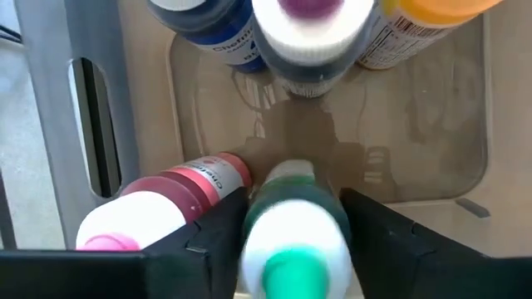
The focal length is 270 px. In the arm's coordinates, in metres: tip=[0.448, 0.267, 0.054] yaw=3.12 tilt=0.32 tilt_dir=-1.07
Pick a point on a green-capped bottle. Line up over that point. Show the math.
Green-capped bottle: pixel (290, 241)
Where the gripper would land: (293, 198)
Offset right in the picture ≈ 0.004 m
Offset up in the picture ≈ 0.001 m
Picture right, in the arm's axes = (cos(yaw), sin(yaw)) = (cos(3.12), sin(3.12)) = (-1.000, 0.022)
Picture up, in the arm's axes = (-sin(yaw), cos(yaw)) = (-0.022, -1.000)
Move = offset right · picture right + offset up · picture up = 0.004 · (-1.000, 0.022) + 0.001 · (-0.022, -1.000) = (-0.004, -0.001) m
Target = tip + move = (0.448, 0.267) + (-0.004, -0.001) = (0.444, 0.266) m
Length of the move = √((-0.004)² + (-0.001)²) = 0.004 m
Already lined up (within 0.02 m)? 0.004 < 0.02, so yes
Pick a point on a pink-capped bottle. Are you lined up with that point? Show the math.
Pink-capped bottle: pixel (166, 207)
Where the gripper would land: (293, 198)
Offset right in the picture ≈ -0.039 m
Offset up in the picture ≈ 0.002 m
Picture right, in the arm's axes = (cos(yaw), sin(yaw)) = (cos(3.12), sin(3.12)) = (-1.000, 0.022)
Picture up, in the arm's axes = (-sin(yaw), cos(yaw)) = (-0.022, -1.000)
Move = offset right · picture right + offset up · picture up = -0.039 · (-1.000, 0.022) + 0.002 · (-0.022, -1.000) = (0.039, -0.003) m
Target = tip + move = (0.448, 0.267) + (0.039, -0.003) = (0.487, 0.264) m
Length of the move = √(0.039² + (-0.003)²) = 0.039 m
Lined up (within 0.02 m)? 0.039 ≥ 0.02, so no
